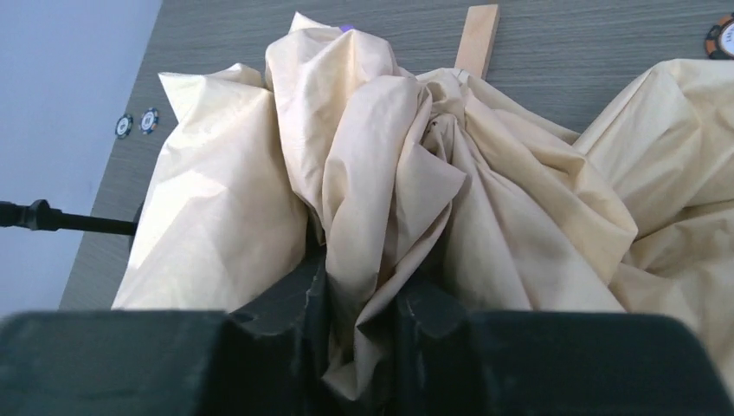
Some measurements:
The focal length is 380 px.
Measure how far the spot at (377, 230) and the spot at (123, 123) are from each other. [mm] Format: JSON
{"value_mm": 607}
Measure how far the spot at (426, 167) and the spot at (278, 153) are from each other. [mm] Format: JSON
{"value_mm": 46}
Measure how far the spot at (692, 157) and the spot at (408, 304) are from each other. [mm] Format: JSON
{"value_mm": 206}
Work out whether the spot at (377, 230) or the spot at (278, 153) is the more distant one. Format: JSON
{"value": "spot at (278, 153)"}
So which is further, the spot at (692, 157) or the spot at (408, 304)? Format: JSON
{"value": "spot at (692, 157)"}
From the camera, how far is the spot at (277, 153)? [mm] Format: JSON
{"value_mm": 114}
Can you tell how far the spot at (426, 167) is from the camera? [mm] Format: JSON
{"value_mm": 97}
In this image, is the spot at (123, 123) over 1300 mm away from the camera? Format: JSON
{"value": false}
